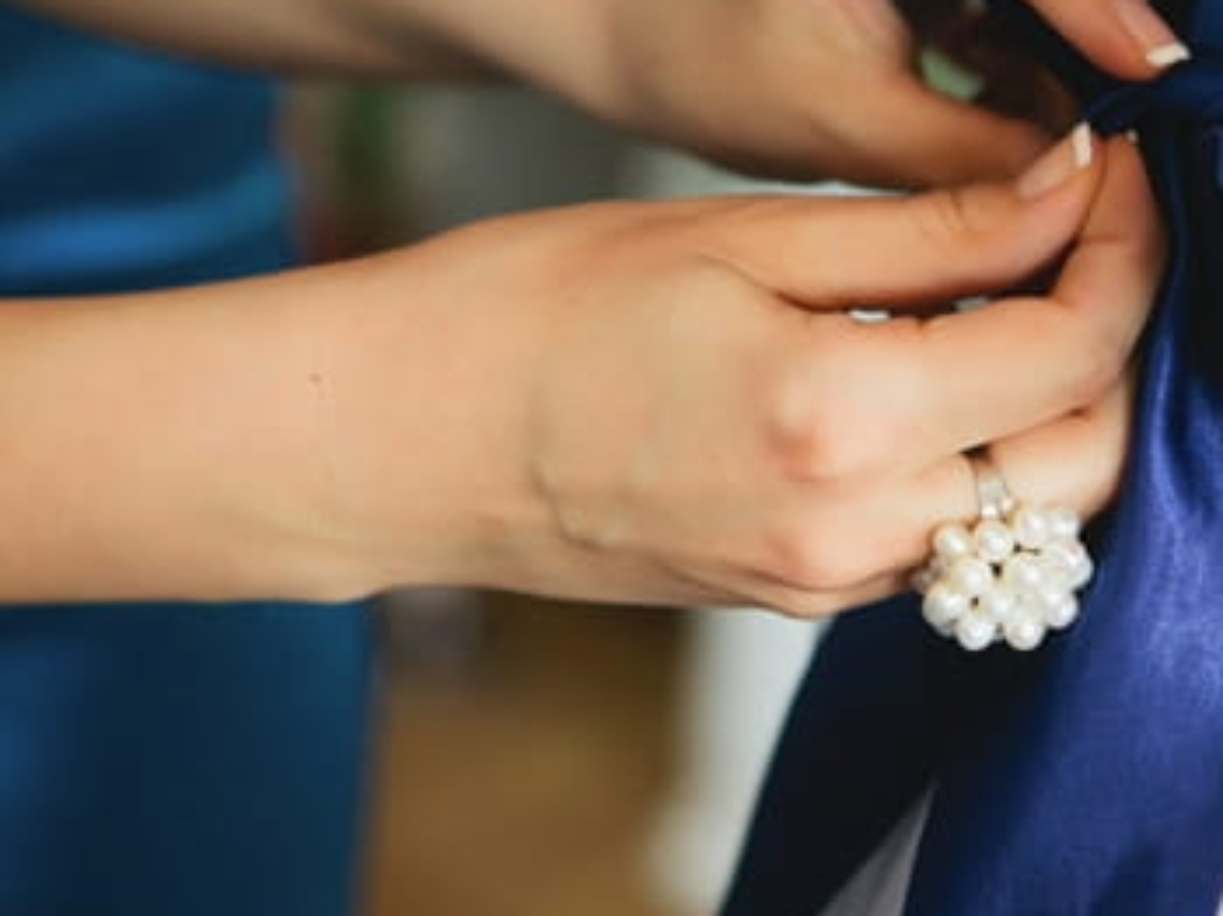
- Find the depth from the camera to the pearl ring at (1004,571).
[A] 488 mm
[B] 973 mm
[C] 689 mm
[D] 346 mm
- C
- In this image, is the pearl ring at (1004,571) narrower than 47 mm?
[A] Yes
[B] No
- A
